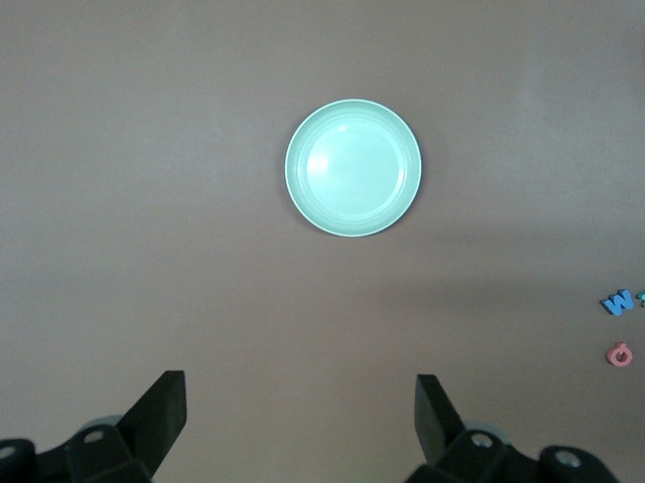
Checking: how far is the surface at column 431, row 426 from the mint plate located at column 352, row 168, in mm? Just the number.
501
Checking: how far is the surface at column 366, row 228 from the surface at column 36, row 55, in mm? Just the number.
571
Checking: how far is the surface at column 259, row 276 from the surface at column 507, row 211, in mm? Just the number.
400
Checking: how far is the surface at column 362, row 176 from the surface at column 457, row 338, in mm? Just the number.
302
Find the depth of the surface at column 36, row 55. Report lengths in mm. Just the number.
596
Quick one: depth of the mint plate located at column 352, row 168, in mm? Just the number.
594
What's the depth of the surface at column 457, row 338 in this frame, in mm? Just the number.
630
